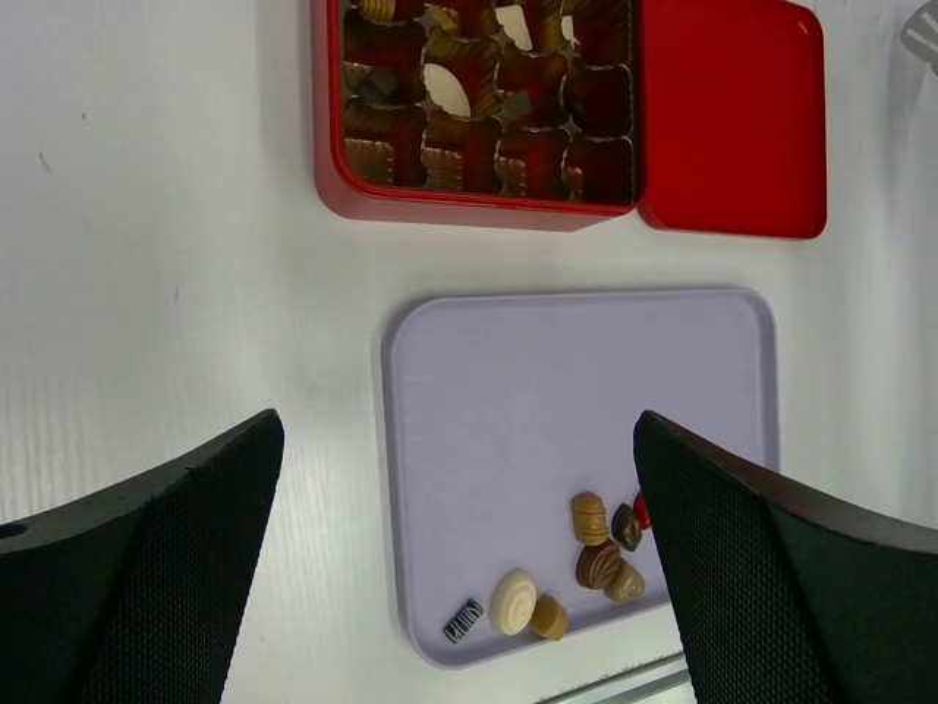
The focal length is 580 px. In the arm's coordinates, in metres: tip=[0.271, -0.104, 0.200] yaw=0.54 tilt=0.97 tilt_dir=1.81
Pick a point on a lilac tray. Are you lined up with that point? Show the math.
Lilac tray: pixel (557, 368)
Where the gripper would land, going straight down: (330, 398)
Offset right in the picture ≈ 0.146 m
Offset up in the picture ≈ 0.016 m
Picture right, in the arm's axes = (cos(yaw), sin(yaw)) = (cos(0.54), sin(0.54)) = (0.858, 0.514)
Picture up, in the arm's axes = (-sin(yaw), cos(yaw)) = (-0.514, 0.858)
Move = offset right × picture right + offset up × picture up = 0.146 × (0.858, 0.514) + 0.016 × (-0.514, 0.858) = (0.117, 0.089) m
Goal = tip + move = (0.271, -0.104) + (0.117, 0.089) = (0.388, -0.015) m
Length of the move = √(0.117² + 0.089²) = 0.147 m
Lined up (within 0.02 m)? 0.147 ≥ 0.02, so no
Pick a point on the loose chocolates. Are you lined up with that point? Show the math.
Loose chocolates: pixel (594, 553)
Where the gripper would land, going straight down: (330, 398)
Offset right in the picture ≈ 0.169 m
Offset up in the picture ≈ -0.105 m
Picture right, in the arm's axes = (cos(yaw), sin(yaw)) = (cos(0.54), sin(0.54)) = (0.858, 0.514)
Picture up, in the arm's axes = (-sin(yaw), cos(yaw)) = (-0.514, 0.858)
Move = offset right × picture right + offset up × picture up = 0.169 × (0.858, 0.514) + (-0.105) × (-0.514, 0.858) = (0.199, -0.003) m
Goal = tip + move = (0.271, -0.104) + (0.199, -0.003) = (0.470, -0.107) m
Length of the move = √(0.199² + (-0.003)²) = 0.199 m
Lined up (within 0.02 m)? 0.199 ≥ 0.02, so no
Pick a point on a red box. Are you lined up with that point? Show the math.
Red box: pixel (472, 216)
Where the gripper would land, going straight down: (330, 398)
Offset right in the picture ≈ 0.074 m
Offset up in the picture ≈ 0.102 m
Picture right, in the arm's axes = (cos(yaw), sin(yaw)) = (cos(0.54), sin(0.54)) = (0.858, 0.514)
Picture up, in the arm's axes = (-sin(yaw), cos(yaw)) = (-0.514, 0.858)
Move = offset right × picture right + offset up × picture up = 0.074 × (0.858, 0.514) + 0.102 × (-0.514, 0.858) = (0.011, 0.126) m
Goal = tip + move = (0.271, -0.104) + (0.011, 0.126) = (0.282, 0.022) m
Length of the move = √(0.011² + 0.126²) = 0.126 m
Lined up (within 0.02 m)? 0.126 ≥ 0.02, so no
